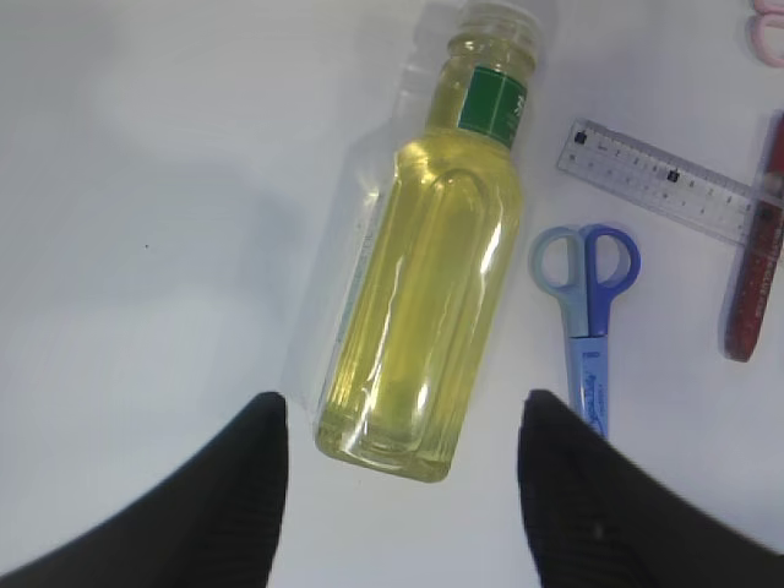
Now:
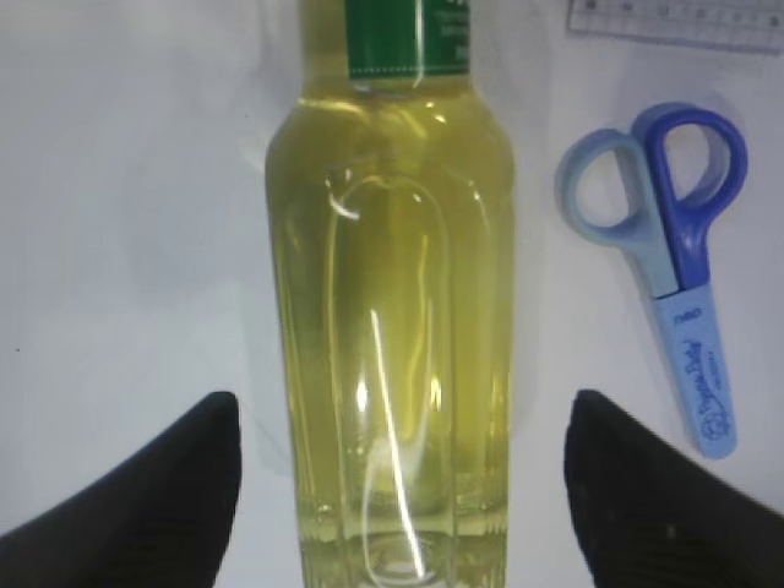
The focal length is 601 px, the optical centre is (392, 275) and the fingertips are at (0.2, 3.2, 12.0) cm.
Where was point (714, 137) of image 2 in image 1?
[624, 250]
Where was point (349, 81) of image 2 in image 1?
[454, 127]
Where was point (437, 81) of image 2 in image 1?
[497, 143]
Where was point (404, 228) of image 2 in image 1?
[460, 218]
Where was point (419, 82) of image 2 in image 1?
[488, 141]
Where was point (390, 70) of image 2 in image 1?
[476, 128]
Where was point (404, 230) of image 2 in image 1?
[459, 220]
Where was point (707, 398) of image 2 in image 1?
[593, 419]
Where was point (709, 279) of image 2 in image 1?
[607, 335]
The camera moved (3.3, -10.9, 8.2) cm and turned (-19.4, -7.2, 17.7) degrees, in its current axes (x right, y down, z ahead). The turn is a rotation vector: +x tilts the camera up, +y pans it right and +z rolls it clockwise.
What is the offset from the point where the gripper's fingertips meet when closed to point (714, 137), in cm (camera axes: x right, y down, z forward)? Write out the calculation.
Match in image 1: (624, 250)
Lens distortion: small
Without the rotation = (624, 250) rotated by (19.4, 7.2, -17.7) degrees = (688, -68)
Parallax in y = -68 - 137 = -205 px
Pixels from centre = -68 - 275 = -343 px
Depth = (focal length · move down - pixels from centre · move ahead) / parallax = (601 · (-10.9) - (-343) · 8.2) / (-205) = (-6550.9 - (-2812.6)) / (-205) = -3738.3 / (-205) = 18.2 cm
Right of the camera ≈ 9.6 cm
Down from the camera ≈ -4.1 cm
From the fingertips = (right, down, depth) - fingertips = (9.6, -4.1, 18.2) - (0.2, 3.2, 12.0) = (9.4, -7.3, 6.2) cm
Is that point where the fingertips would close? no
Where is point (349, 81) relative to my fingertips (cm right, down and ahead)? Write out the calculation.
Match in image 1: (454, 127)
Lens distortion: small
Without the rotation = (454, 127) rotated by (19.4, 7.2, -17.7) degrees = (455, -149)
Parallax in y = -149 - 81 = -230 px
Pixels from centre = -149 - 275 = -424 px
Depth = (focal length · move down - pixels from centre · move ahead) / parallax = (601 · (-10.9) - (-424) · 8.2) / (-230) = (-6550.9 - (-3476.8)) / (-230) = -3074.1 / (-230) = 13.4 cm
Right of the camera = (x - centre x) · depth / focal length = (349 - 392) · 13.4 / 601 = -1.0 cm
Down from the camera = (y - centre y) · depth / focal length = (81 - 275) · 13.4 / 601 = -4.3 cm
From the fingertips = (right, down, depth) - fingertips = (-1.0, -4.3, 13.4) - (0.2, 3.2, 12.0) = (-1.2, -7.5, 1.4) cm
Is that point where the fingertips would close? no
